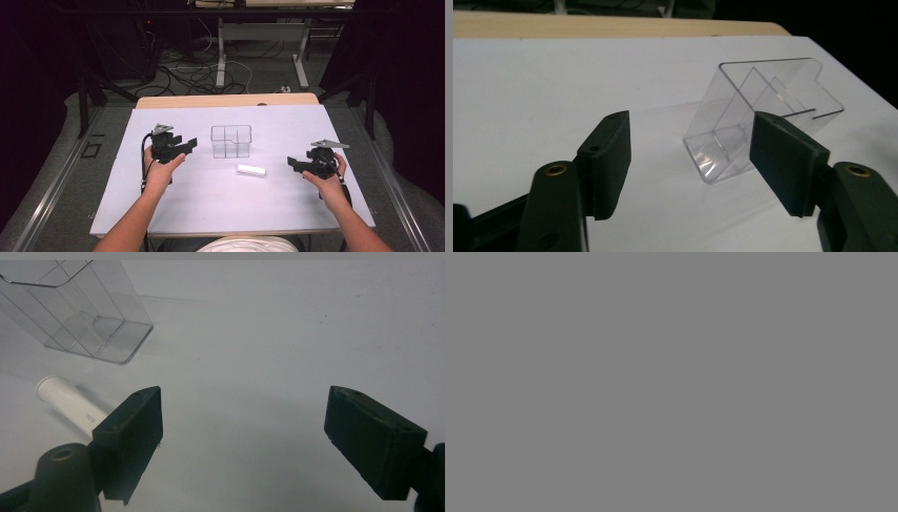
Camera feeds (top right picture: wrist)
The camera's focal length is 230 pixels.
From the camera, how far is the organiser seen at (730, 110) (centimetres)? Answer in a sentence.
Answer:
The organiser seen at (730, 110) has a depth from the camera of 17.7 centimetres.
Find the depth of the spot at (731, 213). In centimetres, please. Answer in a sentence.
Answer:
The spot at (731, 213) appears at a camera distance of 21.4 centimetres.
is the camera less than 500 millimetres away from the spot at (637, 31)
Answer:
Yes
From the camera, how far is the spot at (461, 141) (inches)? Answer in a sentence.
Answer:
The spot at (461, 141) has a depth from the camera of 7.5 inches.
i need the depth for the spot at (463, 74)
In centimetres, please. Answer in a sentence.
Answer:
The spot at (463, 74) appears at a camera distance of 22.9 centimetres.
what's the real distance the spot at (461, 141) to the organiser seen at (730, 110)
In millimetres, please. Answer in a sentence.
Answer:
The segment joining the spot at (461, 141) and the organiser seen at (730, 110) has a length of 224 millimetres.
